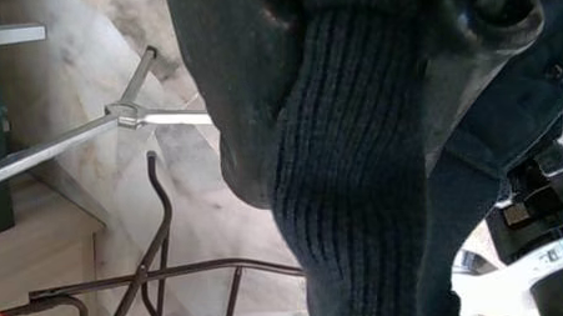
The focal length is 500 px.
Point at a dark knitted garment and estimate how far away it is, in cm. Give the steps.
Pixel: (353, 123)
Edges: (272, 198), (424, 188)
Apparent span = sqrt((424 - 272)**2 + (198 - 188)**2) = 152 px
True span ~ 1.9 cm
Depth = focal length * true span / apparent span = 500 * 1.9 / 152 = 6.2 cm
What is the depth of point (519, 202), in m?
0.289
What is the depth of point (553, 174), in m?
0.273
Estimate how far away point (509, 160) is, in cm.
23.4
